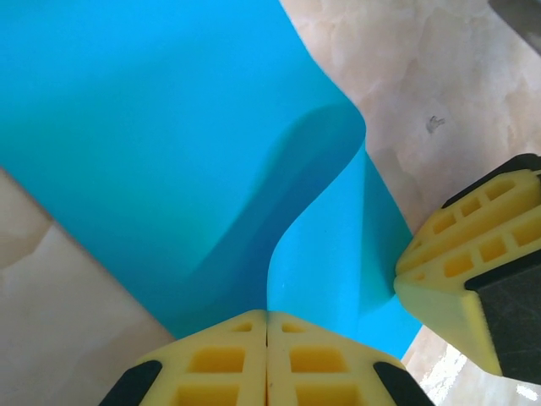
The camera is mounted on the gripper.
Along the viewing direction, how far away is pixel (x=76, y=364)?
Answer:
It's 8.2 centimetres away.
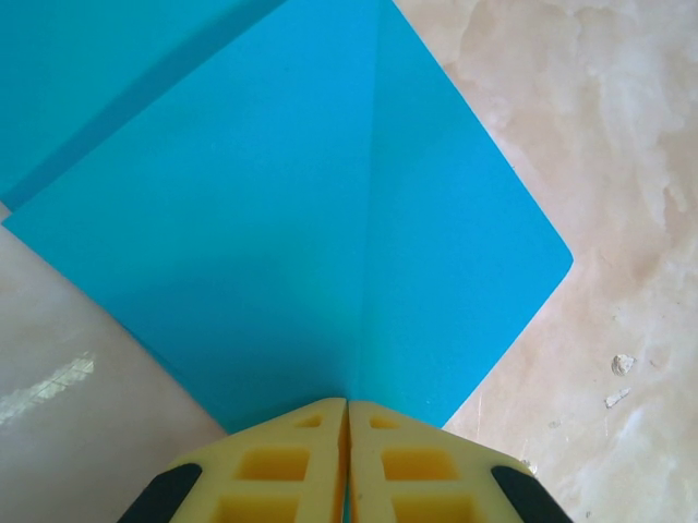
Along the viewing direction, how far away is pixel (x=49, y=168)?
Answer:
It's 7.7 centimetres away.
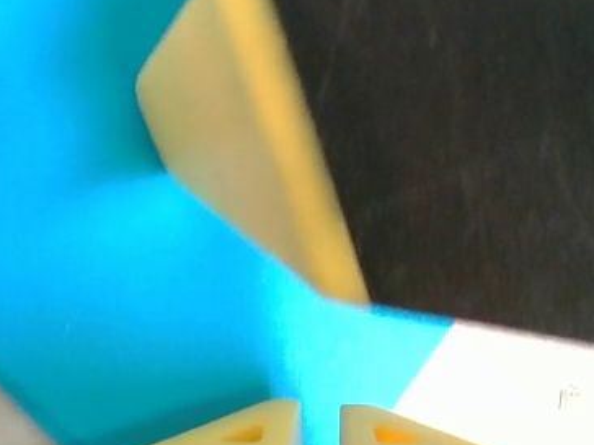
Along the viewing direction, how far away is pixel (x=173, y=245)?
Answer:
It's 8.9 centimetres away.
